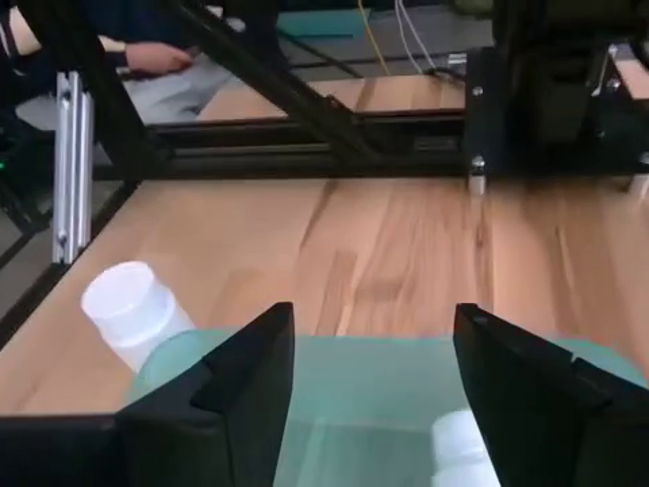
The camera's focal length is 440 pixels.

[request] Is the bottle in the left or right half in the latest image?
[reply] Left.
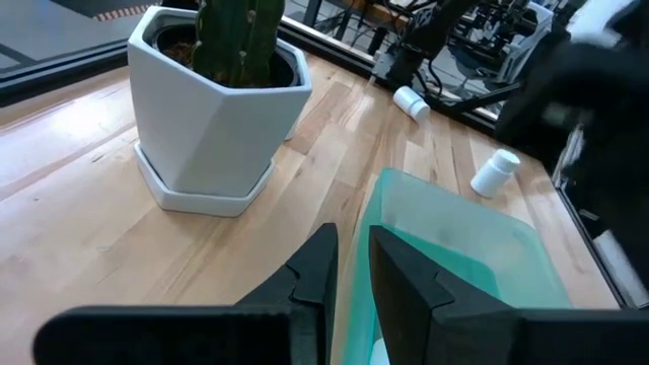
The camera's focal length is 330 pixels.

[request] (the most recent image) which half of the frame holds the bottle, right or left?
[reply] Right.
